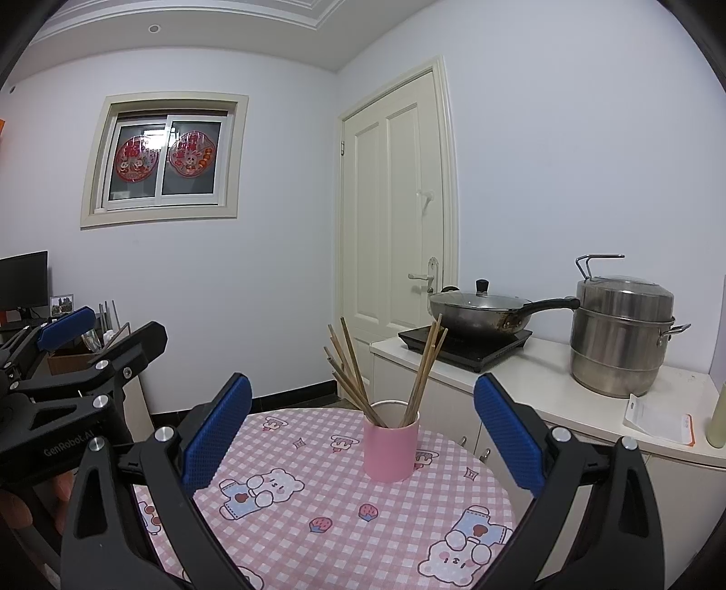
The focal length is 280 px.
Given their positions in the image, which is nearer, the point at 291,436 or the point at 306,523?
the point at 306,523

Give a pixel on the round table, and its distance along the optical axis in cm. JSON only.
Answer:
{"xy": [318, 513], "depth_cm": 29.0}

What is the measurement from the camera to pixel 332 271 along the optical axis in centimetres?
191.5

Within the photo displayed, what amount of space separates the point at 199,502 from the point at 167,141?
188.7 cm

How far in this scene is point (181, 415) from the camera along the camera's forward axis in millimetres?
1406

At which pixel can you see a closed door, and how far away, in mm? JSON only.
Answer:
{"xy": [399, 227], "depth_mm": 1378}

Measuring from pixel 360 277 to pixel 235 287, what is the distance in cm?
76.4

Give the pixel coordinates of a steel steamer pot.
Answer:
(620, 336)

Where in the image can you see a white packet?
[658,420]

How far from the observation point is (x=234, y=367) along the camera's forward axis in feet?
5.261

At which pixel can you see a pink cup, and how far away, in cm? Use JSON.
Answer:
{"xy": [391, 447], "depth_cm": 34.4}

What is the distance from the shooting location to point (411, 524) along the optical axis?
0.883ft

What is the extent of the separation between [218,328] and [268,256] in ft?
1.770

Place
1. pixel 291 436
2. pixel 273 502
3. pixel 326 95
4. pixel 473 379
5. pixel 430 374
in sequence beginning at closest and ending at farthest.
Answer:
pixel 273 502
pixel 291 436
pixel 473 379
pixel 430 374
pixel 326 95

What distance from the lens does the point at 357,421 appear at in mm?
536

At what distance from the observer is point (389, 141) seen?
1.374m

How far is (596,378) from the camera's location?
41.8 cm

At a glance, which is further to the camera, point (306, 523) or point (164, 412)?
point (164, 412)

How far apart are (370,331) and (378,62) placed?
1746 millimetres

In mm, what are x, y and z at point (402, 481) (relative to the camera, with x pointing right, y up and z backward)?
(62, -280, -355)

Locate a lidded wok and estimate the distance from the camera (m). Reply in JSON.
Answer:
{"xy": [481, 313], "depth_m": 0.645}

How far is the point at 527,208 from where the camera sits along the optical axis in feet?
2.721

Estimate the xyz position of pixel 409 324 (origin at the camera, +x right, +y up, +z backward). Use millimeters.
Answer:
(238, -141, -1385)
